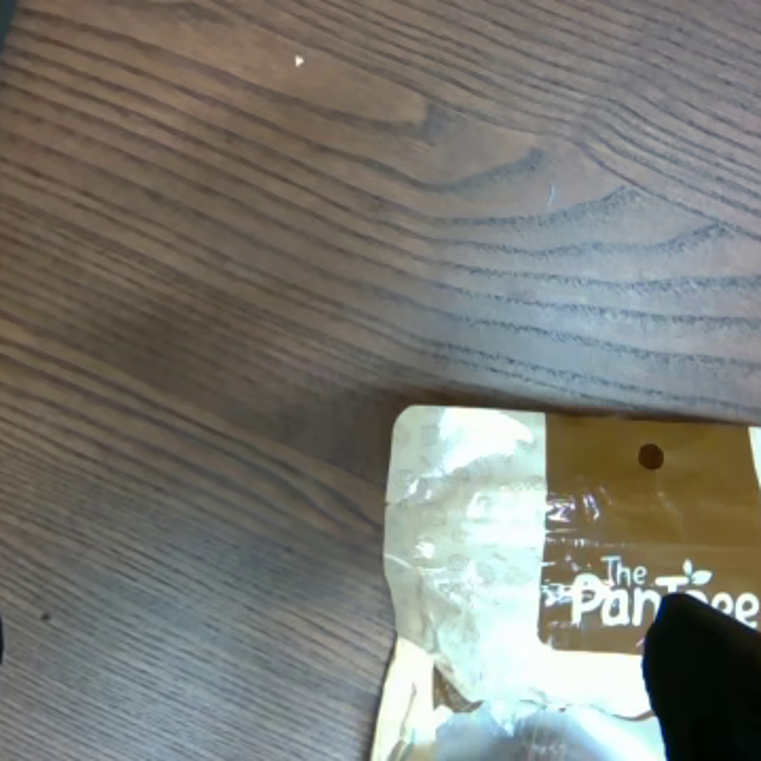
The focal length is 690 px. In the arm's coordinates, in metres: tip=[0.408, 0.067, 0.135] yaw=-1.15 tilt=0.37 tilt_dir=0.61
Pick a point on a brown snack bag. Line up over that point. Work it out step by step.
Brown snack bag: at (567, 516)
Going straight down, the gripper lands at: (340, 442)
Offset right in the picture: about 0.064 m
Offset up in the picture: about -0.011 m
Picture right, in the arm's axes = (cos(yaw), sin(yaw)) = (cos(-1.15), sin(-1.15)) = (0.408, -0.913)
Picture up, in the arm's axes = (-sin(yaw), cos(yaw)) = (0.913, 0.408)
Move = offset right * picture right + offset up * picture up = 0.064 * (0.408, -0.913) + (-0.011) * (0.913, 0.408) = (0.016, -0.063) m
Goal = tip + move = (0.408, 0.067) + (0.016, -0.063) = (0.424, 0.004) m
Length of the move = sqrt(0.016^2 + (-0.063)^2) = 0.065 m
Lined up to begin with (within 0.02 m)? 0.065 >= 0.02, so no
